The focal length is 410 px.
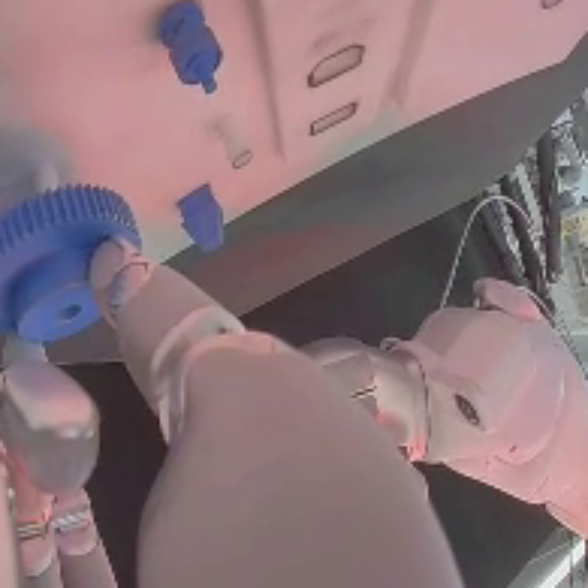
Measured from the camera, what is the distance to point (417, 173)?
1.267ft

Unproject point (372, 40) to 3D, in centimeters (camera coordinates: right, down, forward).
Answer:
(3.5, -7.8, 15.6)

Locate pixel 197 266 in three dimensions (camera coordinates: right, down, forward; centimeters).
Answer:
(-7.9, -1.9, 33.8)

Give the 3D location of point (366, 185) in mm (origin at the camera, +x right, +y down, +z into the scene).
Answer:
(62, -72, 351)

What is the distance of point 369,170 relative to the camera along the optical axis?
31.9 centimetres

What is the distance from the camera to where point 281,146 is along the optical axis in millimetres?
209

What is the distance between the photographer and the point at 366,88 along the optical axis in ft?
0.612

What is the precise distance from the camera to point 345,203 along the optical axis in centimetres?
37.3

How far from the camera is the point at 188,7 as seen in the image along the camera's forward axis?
10.7cm

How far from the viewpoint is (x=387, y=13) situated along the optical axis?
0.486ft

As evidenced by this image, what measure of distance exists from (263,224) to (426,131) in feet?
0.435

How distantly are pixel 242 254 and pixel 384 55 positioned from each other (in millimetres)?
226

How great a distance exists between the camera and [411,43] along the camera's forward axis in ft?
0.574

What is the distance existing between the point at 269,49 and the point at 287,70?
1.6 centimetres

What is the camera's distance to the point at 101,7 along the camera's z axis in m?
0.091

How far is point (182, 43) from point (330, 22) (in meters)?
0.054

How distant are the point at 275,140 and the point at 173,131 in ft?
0.211

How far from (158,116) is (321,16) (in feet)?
0.210
